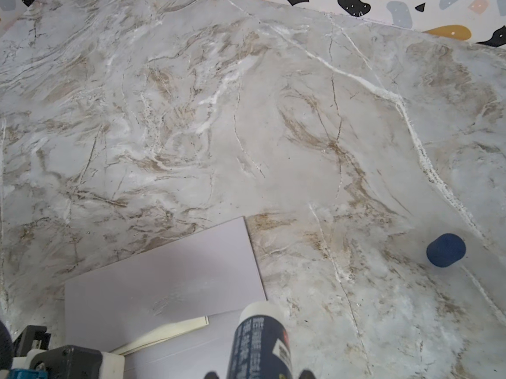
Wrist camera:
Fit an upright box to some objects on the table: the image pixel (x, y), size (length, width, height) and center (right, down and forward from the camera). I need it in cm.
blue cylinder: [448, 249]; [2.5, 2.4, 2.5]; [18.2, 5.8, 26.9] cm

